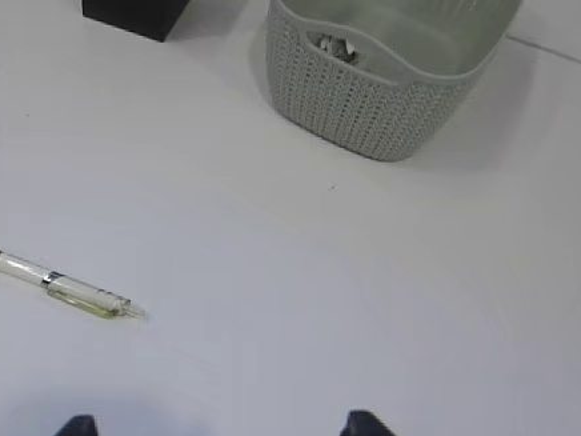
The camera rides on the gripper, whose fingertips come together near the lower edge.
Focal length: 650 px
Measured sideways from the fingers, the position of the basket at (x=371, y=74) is 10.6 centimetres to the right.
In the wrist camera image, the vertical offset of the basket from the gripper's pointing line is 2.8 centimetres up.
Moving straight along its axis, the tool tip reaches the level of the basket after 34.0 centimetres.
